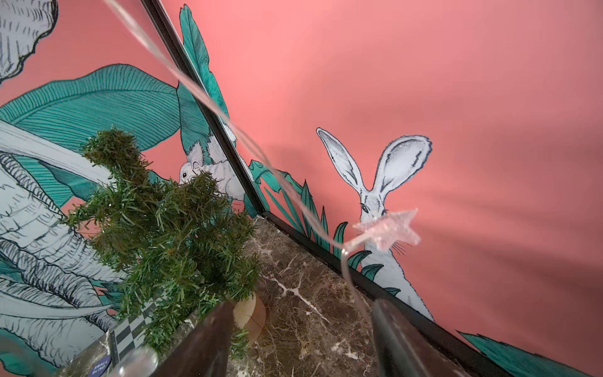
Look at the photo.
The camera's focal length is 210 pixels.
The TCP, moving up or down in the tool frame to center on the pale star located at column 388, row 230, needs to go 0.09 metres down.
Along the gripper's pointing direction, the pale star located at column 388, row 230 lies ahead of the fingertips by 0.18 metres.
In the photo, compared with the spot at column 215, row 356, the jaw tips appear higher.
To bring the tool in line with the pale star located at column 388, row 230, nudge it right.
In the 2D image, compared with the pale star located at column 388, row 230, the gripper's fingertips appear lower.
